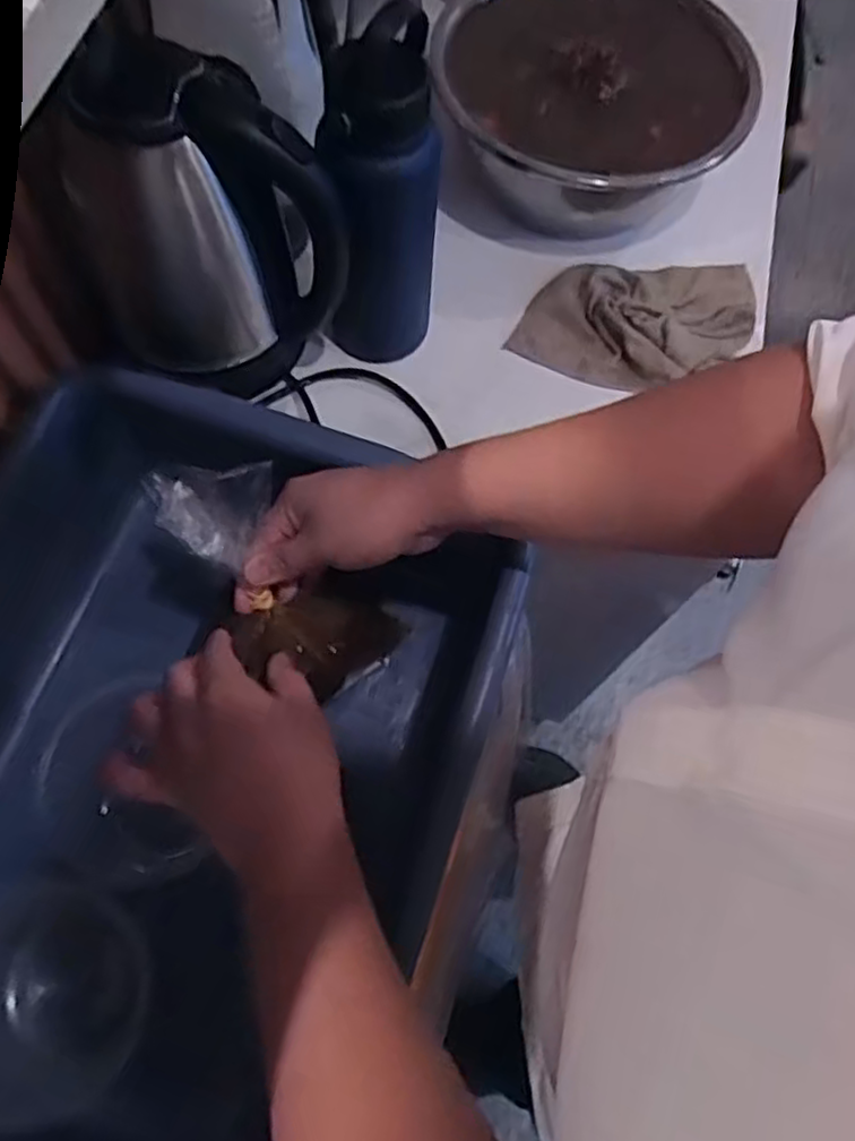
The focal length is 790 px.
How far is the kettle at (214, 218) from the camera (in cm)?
58.6
